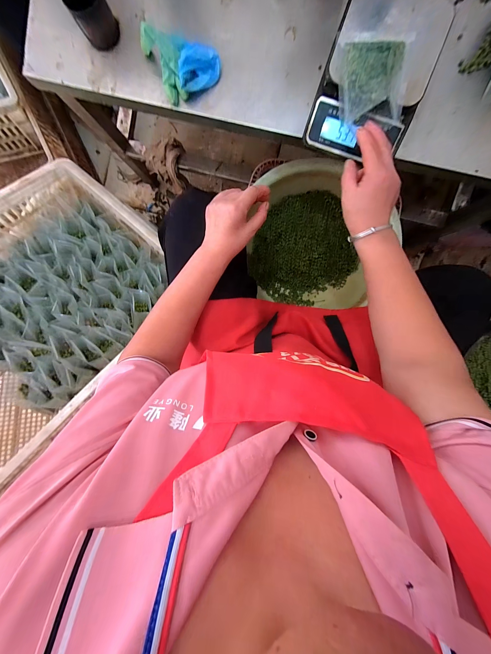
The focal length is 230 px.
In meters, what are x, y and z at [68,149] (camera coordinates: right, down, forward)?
(-0.578, -0.580, 0.742)

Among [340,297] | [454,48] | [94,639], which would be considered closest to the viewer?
[94,639]

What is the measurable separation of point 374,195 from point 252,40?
0.356m

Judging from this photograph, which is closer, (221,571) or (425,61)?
(221,571)

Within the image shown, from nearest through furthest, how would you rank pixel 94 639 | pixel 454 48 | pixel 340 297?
1. pixel 94 639
2. pixel 454 48
3. pixel 340 297

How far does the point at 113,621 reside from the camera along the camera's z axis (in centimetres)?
11.4

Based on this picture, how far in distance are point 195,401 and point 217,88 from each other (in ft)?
1.705

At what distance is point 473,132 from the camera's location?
1.258 feet

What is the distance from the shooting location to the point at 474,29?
0.365 metres

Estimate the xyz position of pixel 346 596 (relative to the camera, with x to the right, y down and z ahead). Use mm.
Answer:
(54, 145, 122)

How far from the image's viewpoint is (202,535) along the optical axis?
0.141 metres

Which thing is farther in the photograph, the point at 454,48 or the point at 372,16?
the point at 454,48

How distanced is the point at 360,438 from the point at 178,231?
0.394 meters

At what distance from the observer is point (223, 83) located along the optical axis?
0.396 m

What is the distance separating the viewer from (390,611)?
11.6 centimetres

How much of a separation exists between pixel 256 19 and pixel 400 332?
0.565 m

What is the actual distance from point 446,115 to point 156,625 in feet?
2.237

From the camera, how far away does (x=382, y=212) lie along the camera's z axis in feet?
1.028

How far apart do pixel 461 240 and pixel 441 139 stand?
567 mm

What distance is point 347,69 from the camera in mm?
323

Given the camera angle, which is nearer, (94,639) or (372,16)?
(94,639)

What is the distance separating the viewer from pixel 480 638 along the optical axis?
0.365 ft

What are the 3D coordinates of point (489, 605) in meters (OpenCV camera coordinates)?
(0.128, 0.146, 0.119)
